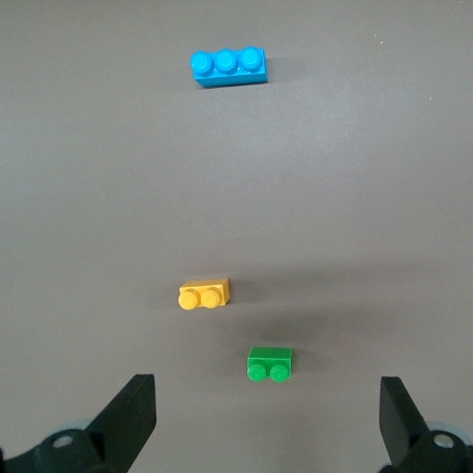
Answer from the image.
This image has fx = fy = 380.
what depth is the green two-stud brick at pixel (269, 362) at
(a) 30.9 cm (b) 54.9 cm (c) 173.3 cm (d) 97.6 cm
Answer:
(b)
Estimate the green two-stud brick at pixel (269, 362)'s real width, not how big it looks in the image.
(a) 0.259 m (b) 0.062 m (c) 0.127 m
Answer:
(b)
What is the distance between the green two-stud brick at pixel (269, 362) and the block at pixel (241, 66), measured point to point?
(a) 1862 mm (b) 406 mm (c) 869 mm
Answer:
(b)
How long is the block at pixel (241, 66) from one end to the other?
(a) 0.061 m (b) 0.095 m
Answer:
(b)
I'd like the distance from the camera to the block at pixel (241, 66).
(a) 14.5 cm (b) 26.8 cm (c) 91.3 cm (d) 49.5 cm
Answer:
(d)
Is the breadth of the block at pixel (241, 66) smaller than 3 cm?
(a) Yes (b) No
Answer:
(b)
